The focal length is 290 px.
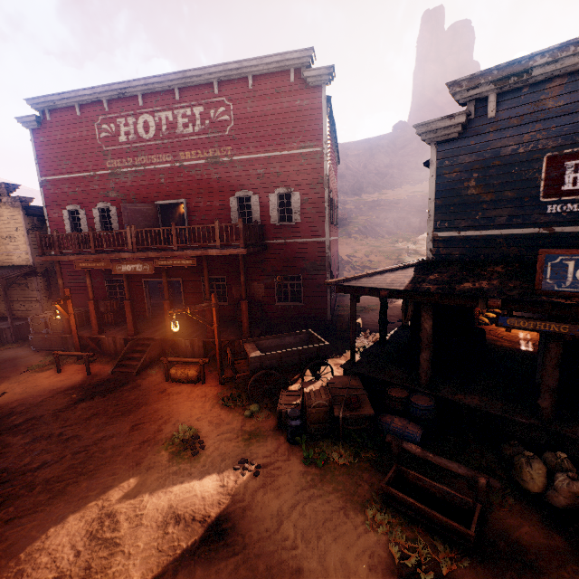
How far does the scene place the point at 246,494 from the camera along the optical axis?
595 centimetres

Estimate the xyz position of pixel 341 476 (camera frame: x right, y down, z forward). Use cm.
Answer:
(113, 407, 630)

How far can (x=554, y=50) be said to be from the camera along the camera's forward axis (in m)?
6.25

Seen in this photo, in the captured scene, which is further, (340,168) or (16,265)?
(340,168)

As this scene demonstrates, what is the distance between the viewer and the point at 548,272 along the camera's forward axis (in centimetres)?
562

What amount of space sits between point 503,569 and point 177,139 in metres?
17.6

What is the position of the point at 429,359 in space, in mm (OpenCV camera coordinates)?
(3670, 1841, 7602)

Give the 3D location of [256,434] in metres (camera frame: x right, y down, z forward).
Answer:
(-0.89, 3.89, 7.77)

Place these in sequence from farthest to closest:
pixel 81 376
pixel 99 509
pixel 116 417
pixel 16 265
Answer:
pixel 16 265
pixel 81 376
pixel 116 417
pixel 99 509

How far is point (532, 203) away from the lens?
280 inches

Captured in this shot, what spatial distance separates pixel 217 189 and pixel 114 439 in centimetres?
1113

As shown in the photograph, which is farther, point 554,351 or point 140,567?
point 554,351

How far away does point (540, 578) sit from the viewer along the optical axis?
4.32 m

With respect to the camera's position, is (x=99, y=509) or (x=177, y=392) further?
(x=177, y=392)

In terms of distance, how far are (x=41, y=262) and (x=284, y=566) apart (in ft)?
68.5

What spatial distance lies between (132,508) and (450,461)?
6.25 meters

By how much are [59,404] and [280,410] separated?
7.74 metres

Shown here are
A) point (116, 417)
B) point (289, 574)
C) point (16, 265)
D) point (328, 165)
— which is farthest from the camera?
point (16, 265)

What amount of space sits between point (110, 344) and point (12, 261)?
10.1 meters

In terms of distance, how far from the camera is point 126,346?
13641mm

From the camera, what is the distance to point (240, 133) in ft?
44.6

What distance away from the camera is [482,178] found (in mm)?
7691

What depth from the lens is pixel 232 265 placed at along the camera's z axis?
1484cm
